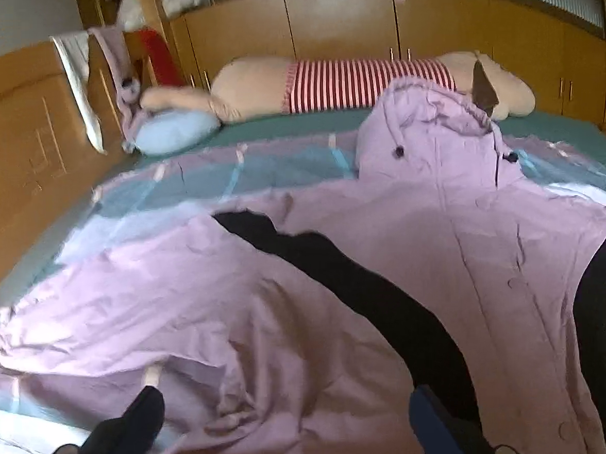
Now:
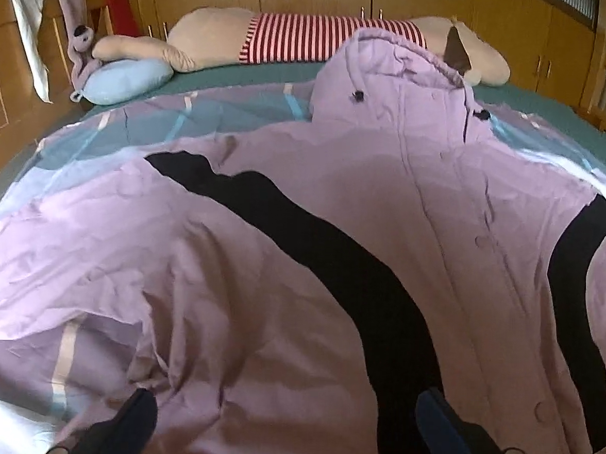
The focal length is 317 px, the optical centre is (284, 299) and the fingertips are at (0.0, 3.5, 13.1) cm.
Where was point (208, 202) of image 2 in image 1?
[277, 260]
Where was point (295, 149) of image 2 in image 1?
[346, 207]
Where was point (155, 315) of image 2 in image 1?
[242, 360]
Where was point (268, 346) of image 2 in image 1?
[336, 384]
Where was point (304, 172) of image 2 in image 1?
[356, 229]
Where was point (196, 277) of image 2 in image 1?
[272, 327]
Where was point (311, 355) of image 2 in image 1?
[370, 390]
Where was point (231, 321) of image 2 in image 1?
[305, 364]
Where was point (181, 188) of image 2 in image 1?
[250, 246]
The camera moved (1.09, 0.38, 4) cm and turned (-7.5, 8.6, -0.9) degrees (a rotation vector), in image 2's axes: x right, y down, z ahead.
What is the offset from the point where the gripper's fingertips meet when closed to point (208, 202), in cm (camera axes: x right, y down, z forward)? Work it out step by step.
Same point in image 1: (277, 260)
Lens distortion: too large to triangulate
Depth ≈ 23.8 cm
Right of the camera ≈ -6.0 cm
Down from the camera ≈ -7.8 cm
Offset = (right, down, depth) - fingertips = (-6.0, -7.8, 23.8) - (0.0, 3.5, 13.1) = (-6.0, -11.3, 10.7) cm
Between the fingers? no
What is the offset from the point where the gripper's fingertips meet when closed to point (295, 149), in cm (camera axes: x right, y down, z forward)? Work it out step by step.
Same point in image 1: (346, 207)
Lens distortion: too large to triangulate
Depth ≈ 30.5 cm
Right of the camera ≈ 1.1 cm
Down from the camera ≈ -15.7 cm
Offset = (right, down, depth) - fingertips = (1.1, -15.7, 30.5) - (0.0, 3.5, 13.1) = (1.1, -19.2, 17.4) cm
Between the fingers? no
